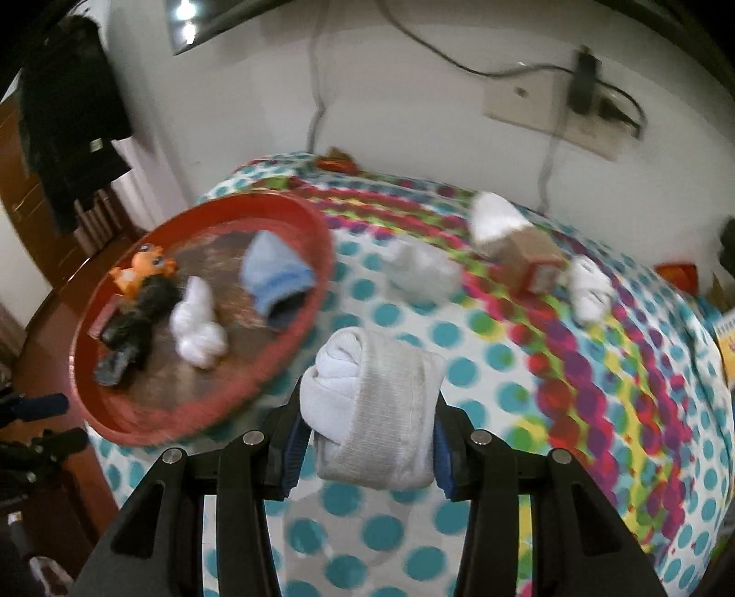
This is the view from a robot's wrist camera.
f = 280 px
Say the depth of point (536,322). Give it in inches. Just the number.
8.2
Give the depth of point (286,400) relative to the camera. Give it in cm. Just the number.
18.5
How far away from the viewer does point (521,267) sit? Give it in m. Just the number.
0.206
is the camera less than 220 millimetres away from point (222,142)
No.
